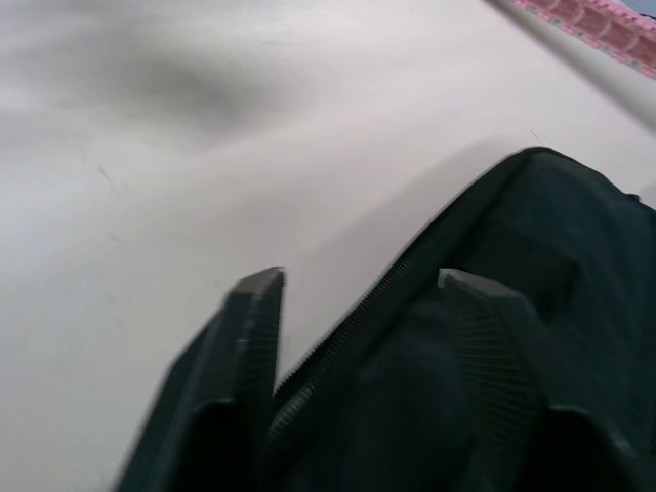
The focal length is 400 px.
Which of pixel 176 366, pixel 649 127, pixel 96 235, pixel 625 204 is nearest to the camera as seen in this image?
pixel 176 366

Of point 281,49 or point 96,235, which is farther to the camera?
point 281,49

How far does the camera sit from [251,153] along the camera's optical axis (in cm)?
18.9

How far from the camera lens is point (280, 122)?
0.206 meters

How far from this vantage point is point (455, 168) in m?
0.230

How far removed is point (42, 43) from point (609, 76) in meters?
0.446

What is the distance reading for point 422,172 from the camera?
0.220m

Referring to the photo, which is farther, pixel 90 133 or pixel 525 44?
pixel 525 44

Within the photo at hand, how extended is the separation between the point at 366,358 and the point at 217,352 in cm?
6.3

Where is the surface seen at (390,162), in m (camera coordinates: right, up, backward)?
(0.034, 0.043, -0.216)

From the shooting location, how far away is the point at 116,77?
0.188 metres

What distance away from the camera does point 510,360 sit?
66 millimetres

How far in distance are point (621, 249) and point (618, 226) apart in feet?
0.050

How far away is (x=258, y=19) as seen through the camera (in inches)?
9.82

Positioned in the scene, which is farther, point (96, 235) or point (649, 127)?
point (649, 127)

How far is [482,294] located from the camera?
77mm

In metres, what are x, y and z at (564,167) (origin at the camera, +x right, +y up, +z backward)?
(0.120, 0.038, -0.202)

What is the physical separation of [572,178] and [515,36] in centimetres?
22.5

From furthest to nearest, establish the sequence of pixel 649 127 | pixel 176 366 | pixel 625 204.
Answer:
1. pixel 649 127
2. pixel 625 204
3. pixel 176 366

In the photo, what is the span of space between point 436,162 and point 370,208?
0.061 meters

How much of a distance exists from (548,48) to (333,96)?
25.9cm

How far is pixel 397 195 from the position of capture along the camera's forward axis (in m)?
0.204

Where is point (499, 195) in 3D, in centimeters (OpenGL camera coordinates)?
(7.7, 2.2, -17.9)
